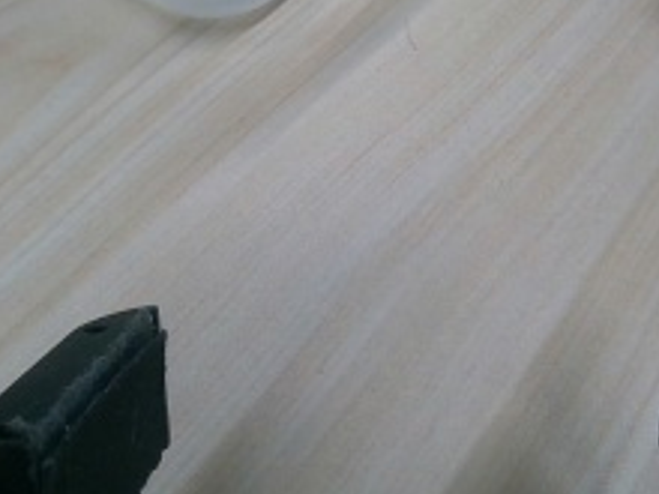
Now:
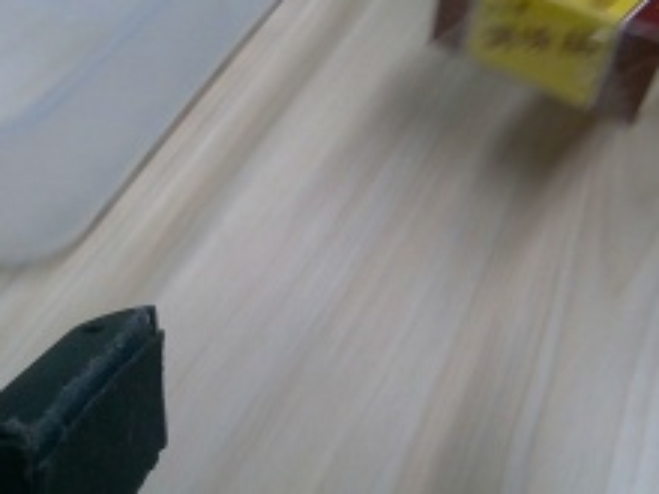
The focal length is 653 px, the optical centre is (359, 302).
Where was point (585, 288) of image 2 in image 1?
out of view
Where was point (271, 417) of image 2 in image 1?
[445, 217]
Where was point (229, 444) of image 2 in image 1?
[398, 234]
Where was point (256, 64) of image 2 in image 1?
out of view
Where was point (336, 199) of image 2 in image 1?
[539, 18]
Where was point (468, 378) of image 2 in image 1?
out of view
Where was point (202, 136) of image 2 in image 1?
out of view
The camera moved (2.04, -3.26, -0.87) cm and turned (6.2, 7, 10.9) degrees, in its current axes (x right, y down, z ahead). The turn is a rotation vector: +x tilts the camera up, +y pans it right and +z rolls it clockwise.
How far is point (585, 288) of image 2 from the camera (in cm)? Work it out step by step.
Same point in image 1: out of view, so can't triangulate
Estimated depth ≈ 18.6 cm
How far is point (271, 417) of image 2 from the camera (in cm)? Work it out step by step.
Same point in image 1: (445, 217)
Lens distortion: small
With the camera's turn undone = (445, 217) rotated by (-6.2, -7, -10.9) degrees = (354, 281)
Parallax in y = 281 - 417 = -136 px
Pixels from centre = 281 - 302 = -21 px
Depth = (focal length * move down - pixels from centre * move ahead) / parallax = (653 * (-3.26) - (-21) * (-0.87)) / (-136) = (-2128.78 - 18.27) / (-136) = -2147.05 / (-136) = 15.8 cm
